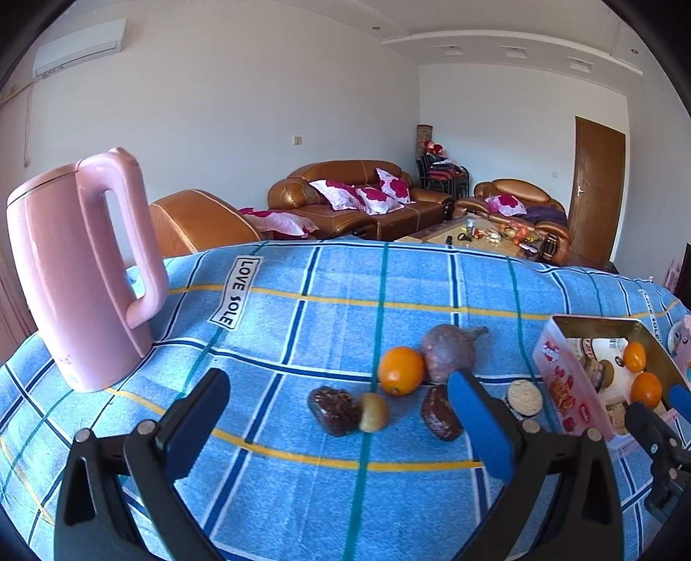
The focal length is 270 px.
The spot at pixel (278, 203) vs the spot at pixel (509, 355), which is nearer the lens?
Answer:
spot at pixel (509, 355)
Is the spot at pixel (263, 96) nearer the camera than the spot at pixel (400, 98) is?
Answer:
Yes
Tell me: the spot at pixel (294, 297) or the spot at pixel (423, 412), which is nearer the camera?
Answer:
spot at pixel (423, 412)
